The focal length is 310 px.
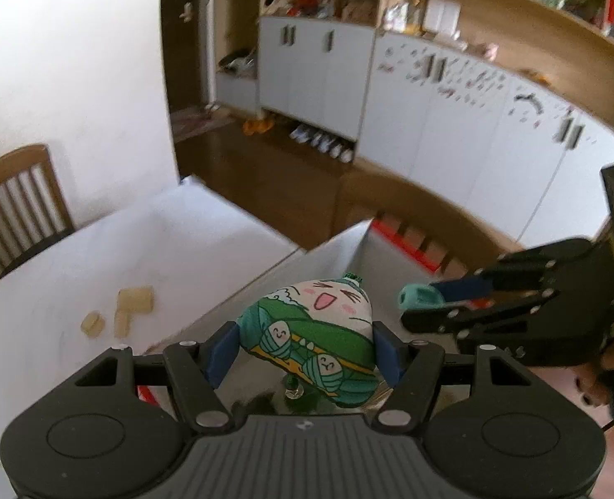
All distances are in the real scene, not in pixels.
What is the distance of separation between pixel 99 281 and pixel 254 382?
262 mm

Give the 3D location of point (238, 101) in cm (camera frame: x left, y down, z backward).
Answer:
(60.5, -131.8, -250.0)

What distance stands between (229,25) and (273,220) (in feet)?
6.778

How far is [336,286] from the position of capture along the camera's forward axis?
0.151m

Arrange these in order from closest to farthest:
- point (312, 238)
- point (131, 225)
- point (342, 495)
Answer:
1. point (342, 495)
2. point (131, 225)
3. point (312, 238)

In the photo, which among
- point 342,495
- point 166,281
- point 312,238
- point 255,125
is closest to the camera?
point 342,495

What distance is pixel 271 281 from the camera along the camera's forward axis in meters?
0.268

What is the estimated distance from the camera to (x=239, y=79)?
234.6 centimetres

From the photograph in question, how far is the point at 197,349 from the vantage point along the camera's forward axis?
0.332ft

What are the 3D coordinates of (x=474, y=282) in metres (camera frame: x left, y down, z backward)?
(-0.127, 0.025, -0.211)

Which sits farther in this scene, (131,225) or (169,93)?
(169,93)

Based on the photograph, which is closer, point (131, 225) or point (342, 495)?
point (342, 495)

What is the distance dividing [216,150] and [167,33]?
1.277 meters

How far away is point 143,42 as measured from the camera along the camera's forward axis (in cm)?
81.6

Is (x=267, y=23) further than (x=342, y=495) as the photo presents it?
Yes

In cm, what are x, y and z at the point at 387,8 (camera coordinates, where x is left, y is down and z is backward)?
(-46.8, -138.7, -134.4)

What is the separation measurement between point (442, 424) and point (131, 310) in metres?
0.373

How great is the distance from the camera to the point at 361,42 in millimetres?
1537

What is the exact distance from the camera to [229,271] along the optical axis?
1.324ft

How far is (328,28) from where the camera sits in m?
1.607

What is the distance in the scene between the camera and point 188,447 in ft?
0.161

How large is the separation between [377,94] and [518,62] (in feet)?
3.028

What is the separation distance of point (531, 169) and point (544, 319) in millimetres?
1629
